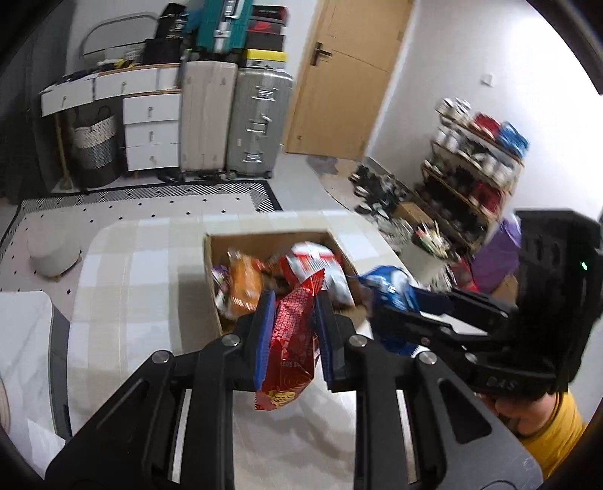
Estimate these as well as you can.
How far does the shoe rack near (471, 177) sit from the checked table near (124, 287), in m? That's roughly 2.07 m.
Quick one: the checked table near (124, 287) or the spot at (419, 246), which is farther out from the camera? The spot at (419, 246) is the more distant one.
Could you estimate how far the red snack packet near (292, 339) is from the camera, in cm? I'd say 10 cm.
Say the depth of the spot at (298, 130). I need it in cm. Maybe 220 cm.
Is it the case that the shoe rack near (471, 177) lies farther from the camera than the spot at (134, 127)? yes
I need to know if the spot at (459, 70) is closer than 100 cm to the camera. no
